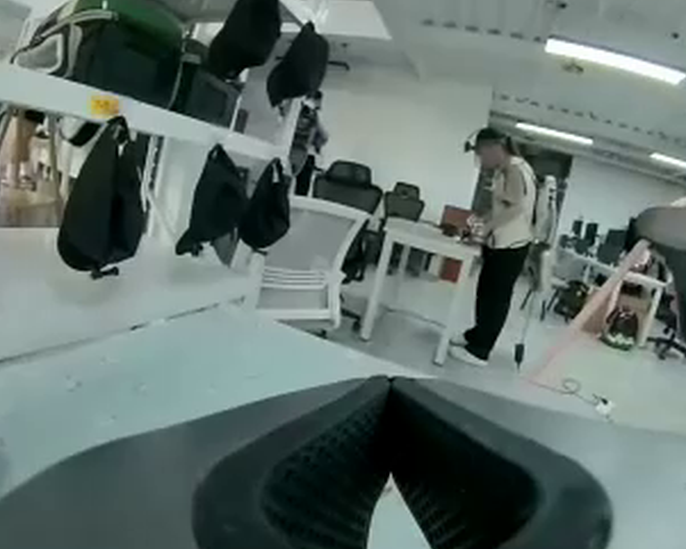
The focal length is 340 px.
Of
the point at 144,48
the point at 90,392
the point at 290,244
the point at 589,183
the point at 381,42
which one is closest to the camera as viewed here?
the point at 90,392

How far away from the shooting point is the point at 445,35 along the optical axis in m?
3.084

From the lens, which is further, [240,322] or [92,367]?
[240,322]

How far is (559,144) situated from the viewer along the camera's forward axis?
13.913ft

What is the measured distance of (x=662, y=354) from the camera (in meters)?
2.799

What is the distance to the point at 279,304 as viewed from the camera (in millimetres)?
1376

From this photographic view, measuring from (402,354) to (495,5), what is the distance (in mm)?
3171

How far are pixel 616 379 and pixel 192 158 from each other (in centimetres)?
322.2

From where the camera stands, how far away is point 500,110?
13.916ft

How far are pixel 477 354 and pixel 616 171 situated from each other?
13.475ft

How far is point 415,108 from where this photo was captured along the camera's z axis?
432.9cm

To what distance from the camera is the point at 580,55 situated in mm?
2063

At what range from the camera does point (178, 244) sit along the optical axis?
737 millimetres

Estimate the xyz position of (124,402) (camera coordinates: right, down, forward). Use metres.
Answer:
(-0.279, 0.170, 0.407)

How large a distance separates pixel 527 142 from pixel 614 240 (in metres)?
1.909

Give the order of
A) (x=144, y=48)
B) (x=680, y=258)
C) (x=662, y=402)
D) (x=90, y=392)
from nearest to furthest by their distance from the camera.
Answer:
(x=680, y=258) → (x=90, y=392) → (x=144, y=48) → (x=662, y=402)

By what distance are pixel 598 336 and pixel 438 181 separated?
2769 mm

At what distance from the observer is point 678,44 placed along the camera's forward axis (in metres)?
1.720

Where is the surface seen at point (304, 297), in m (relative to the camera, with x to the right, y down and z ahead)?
(-0.161, 0.096, 1.446)

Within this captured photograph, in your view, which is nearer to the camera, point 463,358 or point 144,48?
point 144,48

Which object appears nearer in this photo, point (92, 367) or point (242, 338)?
point (92, 367)

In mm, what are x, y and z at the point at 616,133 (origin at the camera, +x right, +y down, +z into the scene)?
(3952, -1928, 3768)

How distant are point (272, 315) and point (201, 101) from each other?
2.648ft
